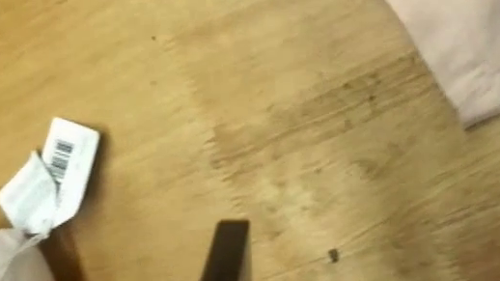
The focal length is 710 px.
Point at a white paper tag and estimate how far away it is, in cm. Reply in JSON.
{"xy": [24, 196], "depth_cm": 33.8}
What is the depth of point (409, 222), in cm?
31.1
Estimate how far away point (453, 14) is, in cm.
26.8
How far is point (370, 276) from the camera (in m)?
0.319
